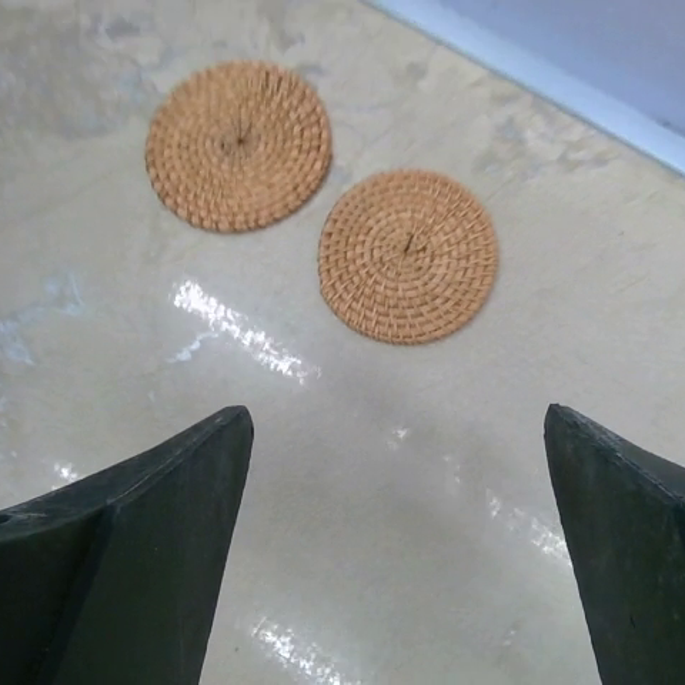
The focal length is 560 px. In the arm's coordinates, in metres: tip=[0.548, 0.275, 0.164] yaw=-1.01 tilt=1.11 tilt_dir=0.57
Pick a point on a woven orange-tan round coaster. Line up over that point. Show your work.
Woven orange-tan round coaster: at (240, 134)
Spot straight below the gripper: (405, 451)
Gap right in the image ≈ -0.094 m
Gap up in the image ≈ 0.179 m
Image right, in the arm's axes = (cos(yaw), sin(yaw)) = (cos(-1.01), sin(-1.01)) = (0.532, -0.847)
Image up, in the arm's axes = (-sin(yaw), cos(yaw)) = (0.847, 0.532)
Move = gap right × image right + gap up × image up = -0.094 × (0.532, -0.847) + 0.179 × (0.847, 0.532) = (0.102, 0.175) m
Target = tip + move = (0.548, 0.275) + (0.102, 0.175) = (0.650, 0.450) m
Distance to move = √(0.102² + 0.175²) = 0.203 m
Lined up already (within 0.02 m)? 0.203 ≥ 0.02, so no
